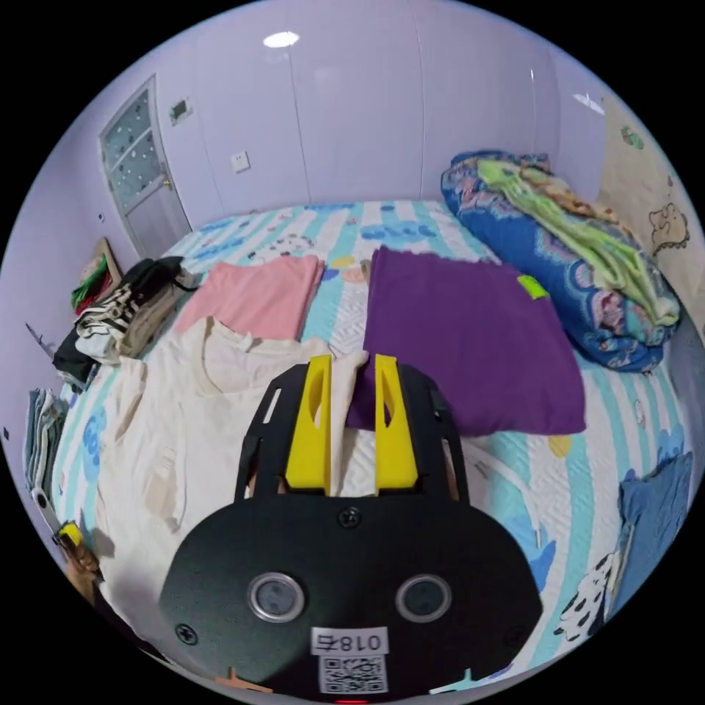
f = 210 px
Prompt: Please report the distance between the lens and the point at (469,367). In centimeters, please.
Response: ~21.9 cm

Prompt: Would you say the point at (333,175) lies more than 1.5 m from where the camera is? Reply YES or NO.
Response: NO

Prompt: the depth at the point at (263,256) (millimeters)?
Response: ~557 mm

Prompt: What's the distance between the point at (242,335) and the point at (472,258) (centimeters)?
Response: ~61.8 cm

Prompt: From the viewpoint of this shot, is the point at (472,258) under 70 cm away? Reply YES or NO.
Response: YES

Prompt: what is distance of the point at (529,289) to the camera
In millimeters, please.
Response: ~284 mm

